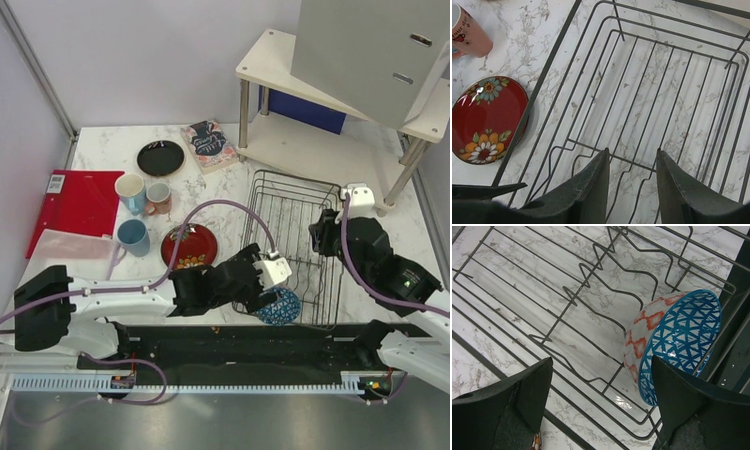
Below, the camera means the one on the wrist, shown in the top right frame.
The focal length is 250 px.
Estimate how much forward motion is left before the fingertips draw even with the salmon-pink mug seen at [458, 28]. (Unit: cm) Return JSON.
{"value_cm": 30.7}
